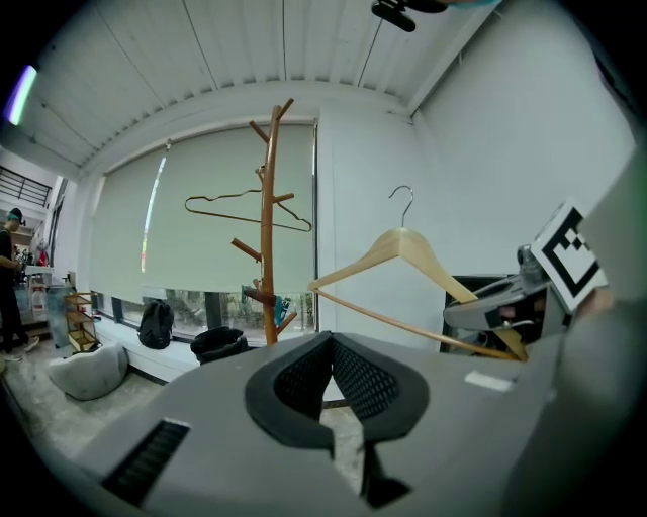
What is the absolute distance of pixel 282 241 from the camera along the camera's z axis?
1.135 meters

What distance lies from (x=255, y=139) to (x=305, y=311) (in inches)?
66.42

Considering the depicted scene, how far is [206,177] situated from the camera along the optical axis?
1.103 m

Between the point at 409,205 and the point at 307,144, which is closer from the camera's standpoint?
the point at 409,205

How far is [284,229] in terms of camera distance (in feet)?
3.758

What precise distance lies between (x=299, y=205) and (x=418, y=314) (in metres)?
1.255

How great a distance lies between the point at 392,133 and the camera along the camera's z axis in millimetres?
1133

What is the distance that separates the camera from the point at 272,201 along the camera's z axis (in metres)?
0.412

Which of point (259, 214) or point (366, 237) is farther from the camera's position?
point (259, 214)

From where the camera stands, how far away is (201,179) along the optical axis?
109.6 cm

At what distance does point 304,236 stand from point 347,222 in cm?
35.0

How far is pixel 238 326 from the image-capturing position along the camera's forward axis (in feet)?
4.037

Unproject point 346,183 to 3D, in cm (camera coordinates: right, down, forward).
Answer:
(15.9, -53.6, 103.3)

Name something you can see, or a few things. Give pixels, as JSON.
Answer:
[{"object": "thin wire hanger", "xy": [243, 215]}]

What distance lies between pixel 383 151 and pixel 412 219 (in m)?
0.632

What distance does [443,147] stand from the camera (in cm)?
95.3

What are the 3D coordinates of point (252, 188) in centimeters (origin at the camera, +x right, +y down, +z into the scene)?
(-60.1, -57.7, 114.2)

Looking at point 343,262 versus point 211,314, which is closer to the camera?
point 343,262
